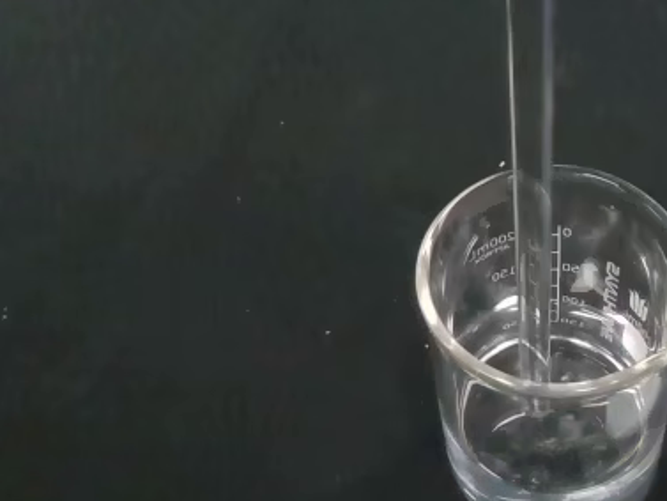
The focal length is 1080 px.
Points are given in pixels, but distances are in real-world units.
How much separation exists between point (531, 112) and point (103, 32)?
0.198 m

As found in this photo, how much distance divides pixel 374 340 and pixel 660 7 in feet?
0.649

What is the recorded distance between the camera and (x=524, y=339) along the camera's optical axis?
0.333 meters

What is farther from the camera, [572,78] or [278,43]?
[278,43]

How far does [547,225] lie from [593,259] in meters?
0.017

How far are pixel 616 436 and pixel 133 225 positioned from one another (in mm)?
215

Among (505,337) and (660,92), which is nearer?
(505,337)

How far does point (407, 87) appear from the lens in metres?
0.444

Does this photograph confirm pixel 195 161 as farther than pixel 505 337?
Yes

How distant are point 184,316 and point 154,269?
0.025 meters

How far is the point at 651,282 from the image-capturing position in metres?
0.286

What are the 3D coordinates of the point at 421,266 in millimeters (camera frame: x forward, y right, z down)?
(272, 22, 4)

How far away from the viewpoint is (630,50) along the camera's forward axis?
0.439 m

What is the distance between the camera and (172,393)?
37.6 cm

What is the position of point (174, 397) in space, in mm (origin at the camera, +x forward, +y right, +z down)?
(376, -54, 50)

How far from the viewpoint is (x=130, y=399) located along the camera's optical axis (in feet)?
1.239

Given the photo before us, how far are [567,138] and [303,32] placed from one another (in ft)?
0.423

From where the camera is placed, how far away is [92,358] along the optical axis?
389mm

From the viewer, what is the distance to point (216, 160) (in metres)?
0.435

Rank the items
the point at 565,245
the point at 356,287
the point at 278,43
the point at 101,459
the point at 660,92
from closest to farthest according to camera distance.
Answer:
the point at 565,245 < the point at 101,459 < the point at 356,287 < the point at 660,92 < the point at 278,43

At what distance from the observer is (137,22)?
489 millimetres

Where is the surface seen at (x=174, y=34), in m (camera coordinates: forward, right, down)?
(0.481, -0.071, -0.097)

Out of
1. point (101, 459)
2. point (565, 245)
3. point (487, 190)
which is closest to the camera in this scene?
point (487, 190)
